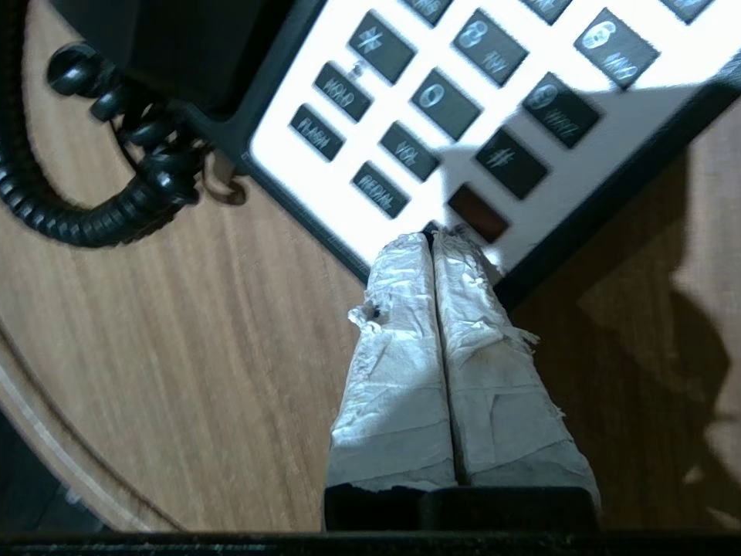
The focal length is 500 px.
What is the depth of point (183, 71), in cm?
11.9
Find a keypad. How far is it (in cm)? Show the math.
Location: (482, 41)
Opposite edges: (464, 25), (514, 69)
Size in the image = √((514 - 464)² + (69 - 25)²) = 67 px
Real size ≈ 1.4 cm
Depth = focal length × real size / size in the image = 500 × 1.4 / 67 = 10.4 cm
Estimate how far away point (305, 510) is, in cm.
19.7
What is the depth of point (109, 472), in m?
0.220
